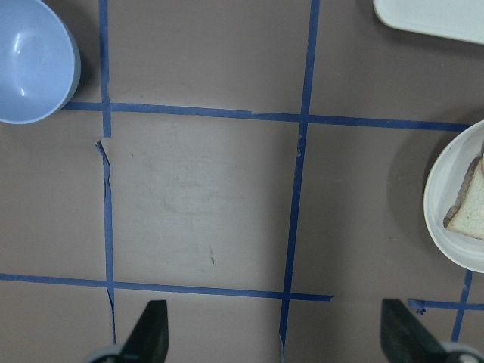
Question: Should a hand pushing the bread at (x=464, y=218) toward the gripper rest on its left side, camera's view? Return JSON.
Answer: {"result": "no"}

Question: If this photo were placed immediately to the right of another photo, would the bread at (x=464, y=218) be closer to the join than to this photo's outer edge? Return JSON.
Answer: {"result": "no"}

